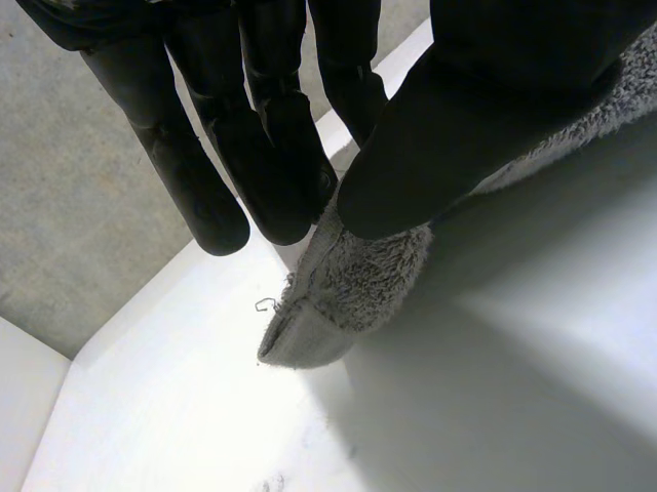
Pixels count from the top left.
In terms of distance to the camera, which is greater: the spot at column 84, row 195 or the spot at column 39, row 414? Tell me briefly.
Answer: Farther: the spot at column 84, row 195
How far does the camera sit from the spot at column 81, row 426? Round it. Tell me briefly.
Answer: It's roughly 41 cm from the lens.
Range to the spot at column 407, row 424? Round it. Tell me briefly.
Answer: Approximately 16 cm.
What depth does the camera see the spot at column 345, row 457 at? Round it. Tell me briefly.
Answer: I'd estimate 17 cm.
